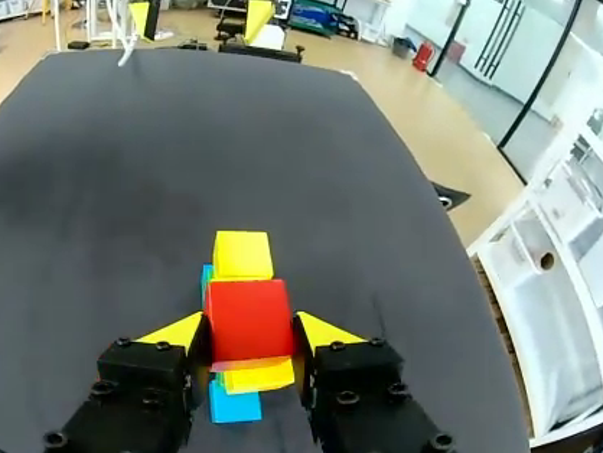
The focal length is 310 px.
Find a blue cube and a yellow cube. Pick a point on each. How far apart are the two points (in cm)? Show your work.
Blue cube: at (228, 407), depth ≈ 16.1 cm
Yellow cube: at (241, 251), depth ≈ 16.9 cm
Difference in the image plane ≈ 10.2 cm
Depth difference = 16.9 − 16.1 = 0.8 cm
Distance = √(difference in the image plane² + depth difference²) = √(10.2² + 0.8²) = 10.2 cm
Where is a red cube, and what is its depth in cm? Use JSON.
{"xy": [247, 313], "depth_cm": 11.8}
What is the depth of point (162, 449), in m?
0.049
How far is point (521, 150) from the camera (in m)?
2.356
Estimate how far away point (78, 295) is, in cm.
20.9
